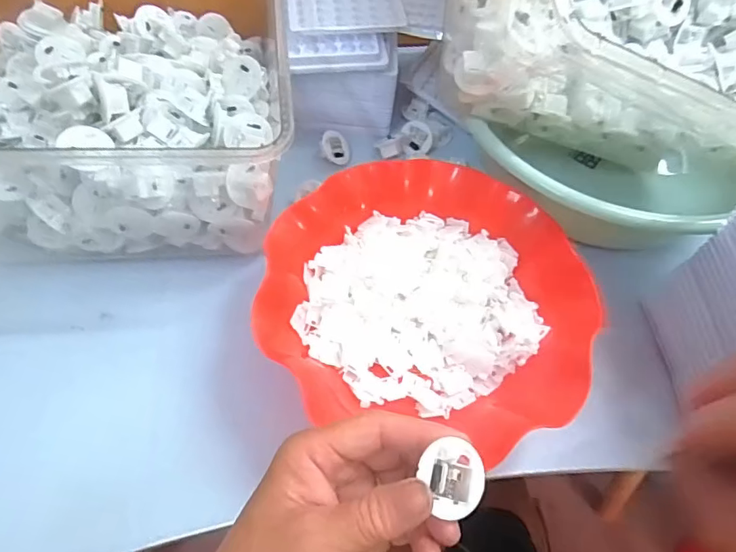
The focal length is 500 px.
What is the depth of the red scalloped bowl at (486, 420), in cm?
37.0
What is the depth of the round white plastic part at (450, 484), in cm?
22.2
